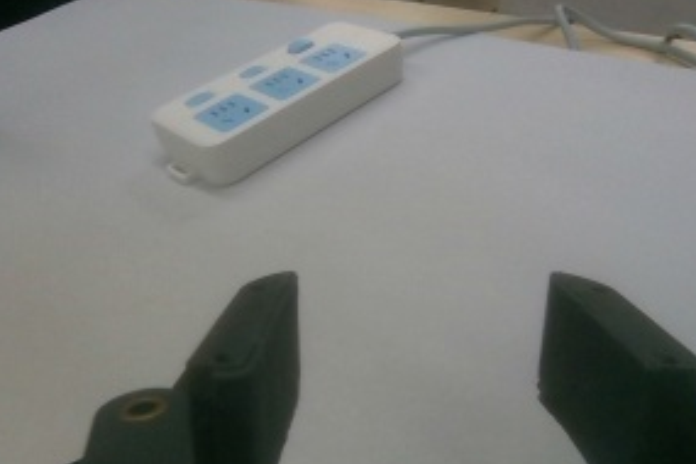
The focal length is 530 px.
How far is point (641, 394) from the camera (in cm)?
7.0
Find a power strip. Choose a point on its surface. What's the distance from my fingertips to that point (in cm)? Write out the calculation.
Where the fingertips would meet: at (417, 306), depth ≈ 11.2 cm
Power strip: at (262, 108), depth ≈ 31.1 cm
Forward = object depth - fingertip depth = 31.1 - 11.2 = 19.9 cm
Right of the fingertips ≈ -7.5 cm
Down from the fingertips ≈ -10.4 cm
Distance = sqrt(forward^2 + right^2 + down^2) = sqrt(19.9^2 + (-7.5)^2 + (-10.4)^2) = 23.7 cm
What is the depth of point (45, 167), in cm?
34.6
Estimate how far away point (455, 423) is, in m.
0.196
